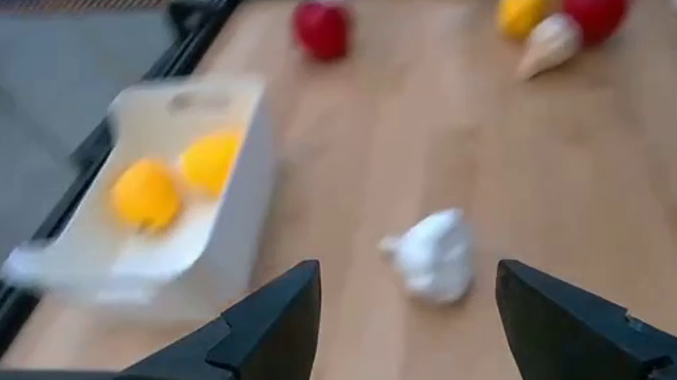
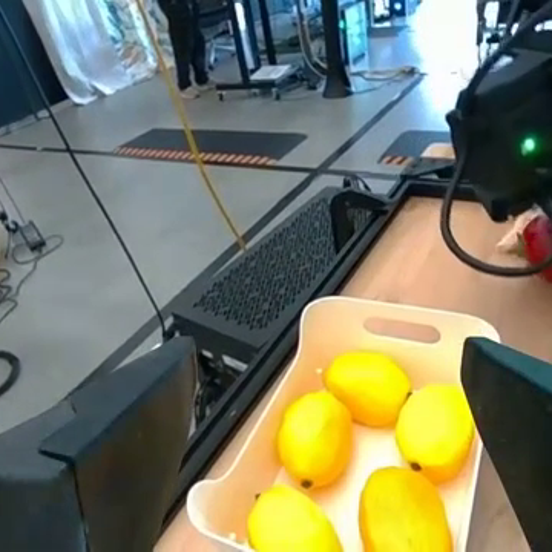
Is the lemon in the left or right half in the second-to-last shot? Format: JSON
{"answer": "left"}
